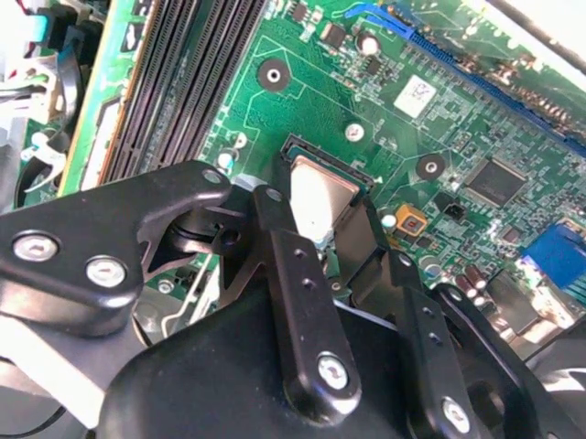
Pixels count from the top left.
depth to point (x=86, y=340) (m): 0.062
greater camera distance (point (x=232, y=318), point (x=54, y=105)): point (x=54, y=105)
viewer distance to point (x=133, y=244) (m): 0.072
depth at point (x=272, y=343) (m): 0.070
